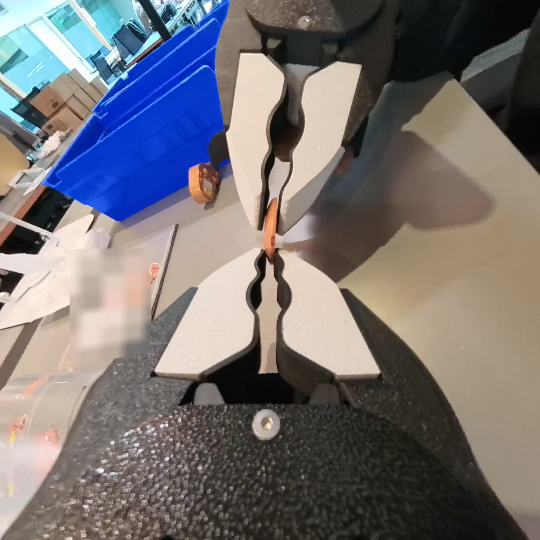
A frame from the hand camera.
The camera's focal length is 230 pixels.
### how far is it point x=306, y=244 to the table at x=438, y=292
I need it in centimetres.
9.8 cm

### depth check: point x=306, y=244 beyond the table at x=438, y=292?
Yep

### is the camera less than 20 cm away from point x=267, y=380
Yep

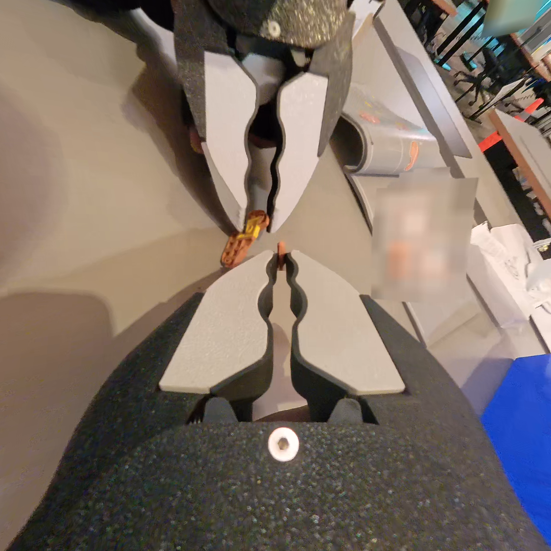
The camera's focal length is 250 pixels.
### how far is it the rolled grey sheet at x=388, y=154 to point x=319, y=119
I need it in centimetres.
14.2 cm

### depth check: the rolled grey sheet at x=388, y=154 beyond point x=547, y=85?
Nope

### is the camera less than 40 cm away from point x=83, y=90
Yep

